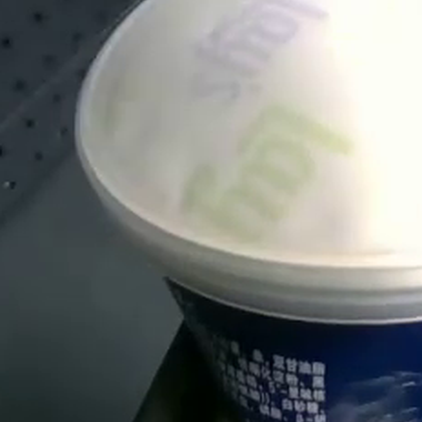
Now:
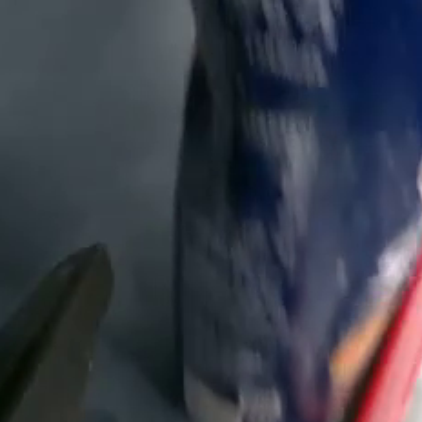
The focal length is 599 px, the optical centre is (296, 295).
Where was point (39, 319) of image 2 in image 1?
on the gripper
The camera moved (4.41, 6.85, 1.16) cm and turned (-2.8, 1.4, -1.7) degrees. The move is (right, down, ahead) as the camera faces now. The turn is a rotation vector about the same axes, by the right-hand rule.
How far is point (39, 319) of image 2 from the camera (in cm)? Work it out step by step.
Same point in image 1: it moves with the camera, so can't triangulate
Estimated depth ≈ 10.5 cm
